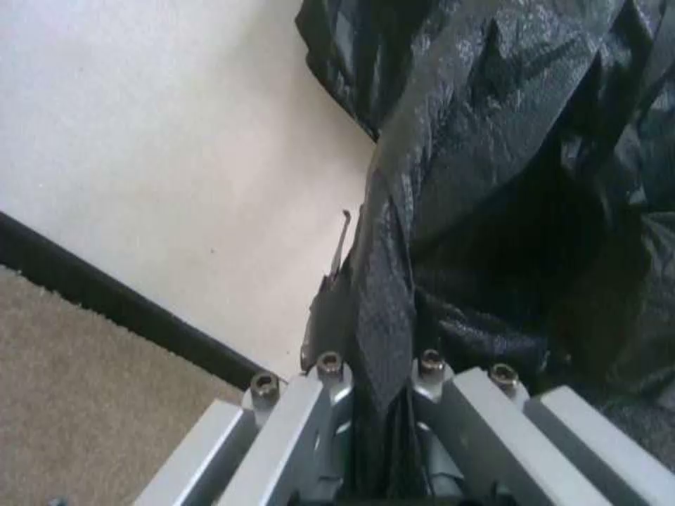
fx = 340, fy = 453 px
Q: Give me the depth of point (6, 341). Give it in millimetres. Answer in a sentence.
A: The estimated depth of point (6, 341) from the camera is 376mm.
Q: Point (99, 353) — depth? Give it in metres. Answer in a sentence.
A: Point (99, 353) is at a depth of 0.449m.
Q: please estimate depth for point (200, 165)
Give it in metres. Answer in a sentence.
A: In this image, the depth of point (200, 165) is roughly 0.396m.
